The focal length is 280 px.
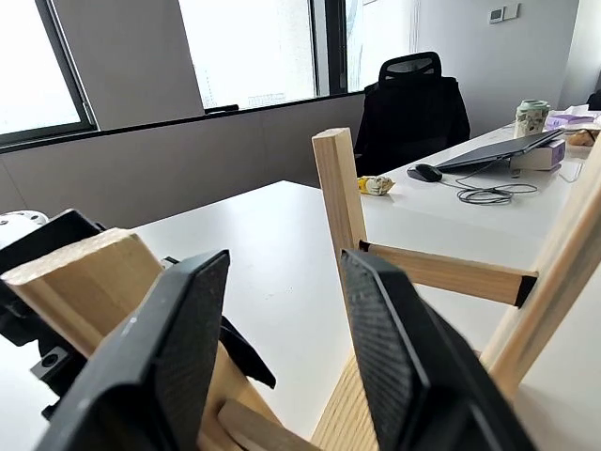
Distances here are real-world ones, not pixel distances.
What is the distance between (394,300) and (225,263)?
0.183ft

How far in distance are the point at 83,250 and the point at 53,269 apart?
1.4 centimetres

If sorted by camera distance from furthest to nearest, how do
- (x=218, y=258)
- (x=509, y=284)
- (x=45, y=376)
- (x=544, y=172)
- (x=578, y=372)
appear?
1. (x=544, y=172)
2. (x=578, y=372)
3. (x=509, y=284)
4. (x=45, y=376)
5. (x=218, y=258)

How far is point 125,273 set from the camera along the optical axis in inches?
4.34

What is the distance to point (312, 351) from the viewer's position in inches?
12.51

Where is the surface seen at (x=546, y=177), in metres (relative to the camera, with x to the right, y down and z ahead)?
(0.591, -0.151, 0.673)

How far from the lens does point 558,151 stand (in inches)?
28.23

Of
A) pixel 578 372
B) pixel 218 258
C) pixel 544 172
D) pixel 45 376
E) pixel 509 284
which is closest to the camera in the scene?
pixel 218 258

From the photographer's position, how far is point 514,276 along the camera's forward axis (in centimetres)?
16.4

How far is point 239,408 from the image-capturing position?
5.49 inches

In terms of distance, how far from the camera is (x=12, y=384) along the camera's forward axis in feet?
1.06

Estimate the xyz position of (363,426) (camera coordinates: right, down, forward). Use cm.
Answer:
(5.1, 14.1, 21.7)

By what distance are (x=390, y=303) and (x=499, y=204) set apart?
0.66 m

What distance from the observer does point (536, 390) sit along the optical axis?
246mm

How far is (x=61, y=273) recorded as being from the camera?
0.10 meters

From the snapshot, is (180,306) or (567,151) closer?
(180,306)

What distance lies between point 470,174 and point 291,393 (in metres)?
0.74

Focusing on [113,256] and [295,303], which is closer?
[113,256]

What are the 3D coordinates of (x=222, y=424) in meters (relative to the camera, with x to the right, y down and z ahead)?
(-0.035, 0.086, 0.135)

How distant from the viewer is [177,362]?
0.06 metres

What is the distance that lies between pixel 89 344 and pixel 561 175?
920 mm

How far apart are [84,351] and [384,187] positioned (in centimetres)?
69.8

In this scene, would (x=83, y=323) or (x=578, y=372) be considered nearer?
(x=83, y=323)
